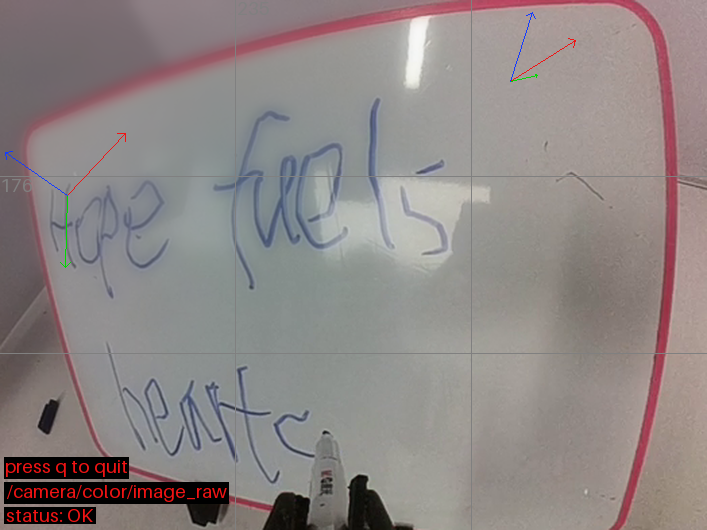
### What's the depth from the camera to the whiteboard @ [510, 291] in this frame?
0.209 m.

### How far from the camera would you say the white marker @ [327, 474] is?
0.085 m.

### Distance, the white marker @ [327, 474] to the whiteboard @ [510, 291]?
0.149 m.

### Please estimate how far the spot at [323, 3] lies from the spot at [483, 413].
0.501 m.

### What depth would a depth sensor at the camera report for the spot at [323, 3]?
0.512 m.

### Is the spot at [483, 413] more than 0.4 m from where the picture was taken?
Nope.

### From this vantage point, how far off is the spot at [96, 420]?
0.337 m.

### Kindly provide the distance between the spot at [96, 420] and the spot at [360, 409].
0.243 m.

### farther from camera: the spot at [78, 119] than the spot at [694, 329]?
Nope.

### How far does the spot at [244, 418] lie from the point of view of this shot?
0.279 m.

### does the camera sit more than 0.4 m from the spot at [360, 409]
Nope.

